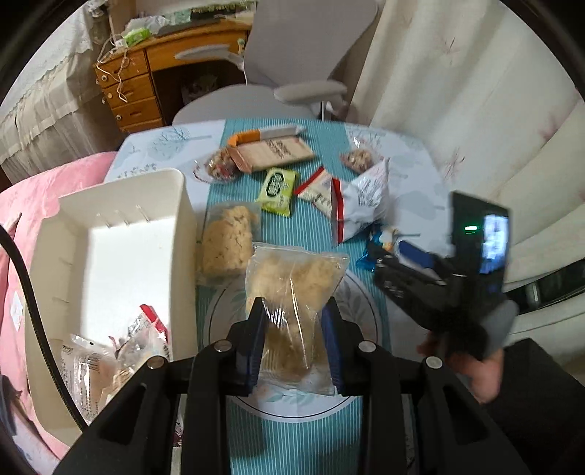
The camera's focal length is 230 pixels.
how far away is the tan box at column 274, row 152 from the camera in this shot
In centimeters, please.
It's 31.1 cm away.
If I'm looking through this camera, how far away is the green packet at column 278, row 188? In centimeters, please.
I'd say 29.1 cm.
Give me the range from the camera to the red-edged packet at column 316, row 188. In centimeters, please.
29.8 cm or so.
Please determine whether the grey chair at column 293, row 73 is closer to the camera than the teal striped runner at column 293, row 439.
No.
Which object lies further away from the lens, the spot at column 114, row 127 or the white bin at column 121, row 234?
The spot at column 114, row 127 is deeper.
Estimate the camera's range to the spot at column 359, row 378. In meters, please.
0.065 m or so.
